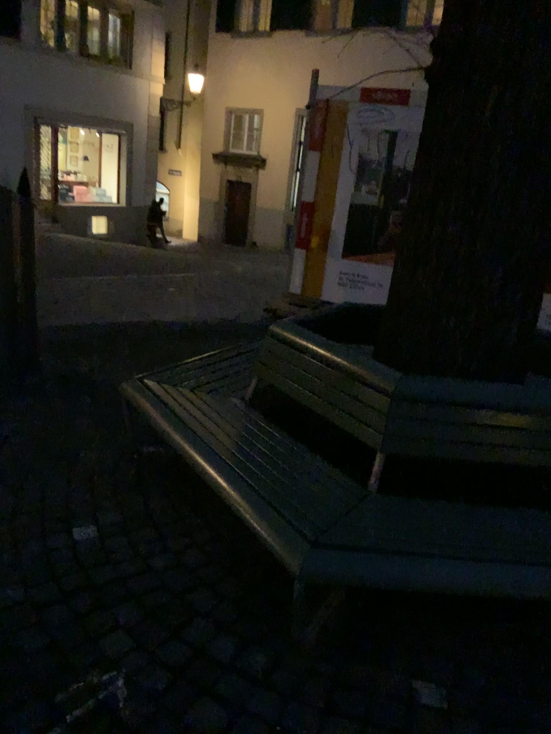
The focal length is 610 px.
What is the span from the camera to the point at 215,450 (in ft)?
6.85

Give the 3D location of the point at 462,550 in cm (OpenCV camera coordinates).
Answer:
(52, 53, 169)

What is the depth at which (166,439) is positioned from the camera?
89.2 inches

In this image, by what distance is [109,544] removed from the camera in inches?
84.7

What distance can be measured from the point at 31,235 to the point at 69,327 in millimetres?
1311

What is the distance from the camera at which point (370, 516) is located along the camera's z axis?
184 cm

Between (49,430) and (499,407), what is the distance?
216 centimetres

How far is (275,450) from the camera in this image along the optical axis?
221 cm

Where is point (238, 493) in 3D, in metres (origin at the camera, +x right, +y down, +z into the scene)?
(-0.11, 0.41, 1.86)

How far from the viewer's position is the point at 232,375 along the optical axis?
10.1ft

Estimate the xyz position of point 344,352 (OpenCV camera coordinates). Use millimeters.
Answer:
(275, -25, 2396)

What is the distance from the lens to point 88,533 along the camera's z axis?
2.21 m

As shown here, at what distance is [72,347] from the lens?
171 inches

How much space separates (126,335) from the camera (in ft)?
15.6
